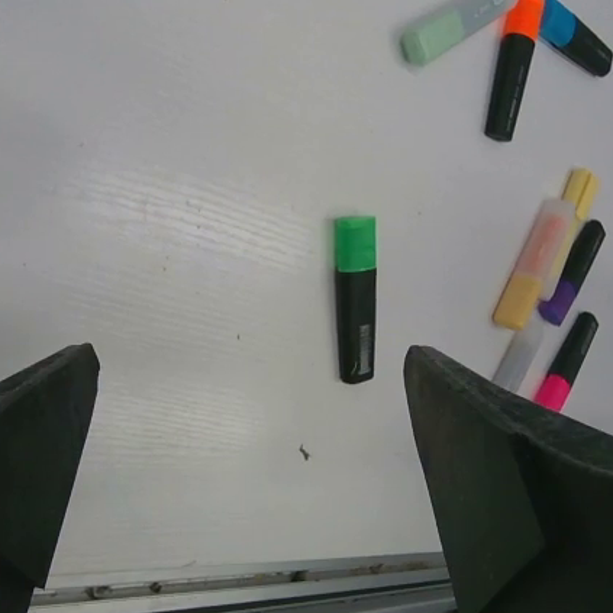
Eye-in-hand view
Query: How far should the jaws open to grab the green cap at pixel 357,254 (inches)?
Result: 0.9in.
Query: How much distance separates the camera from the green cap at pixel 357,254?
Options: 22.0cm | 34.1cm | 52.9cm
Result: 34.1cm
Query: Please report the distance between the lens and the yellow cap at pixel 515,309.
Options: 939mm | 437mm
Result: 437mm
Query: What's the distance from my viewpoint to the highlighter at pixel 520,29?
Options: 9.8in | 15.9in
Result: 15.9in
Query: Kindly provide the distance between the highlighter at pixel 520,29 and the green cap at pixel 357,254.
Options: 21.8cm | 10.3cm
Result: 21.8cm
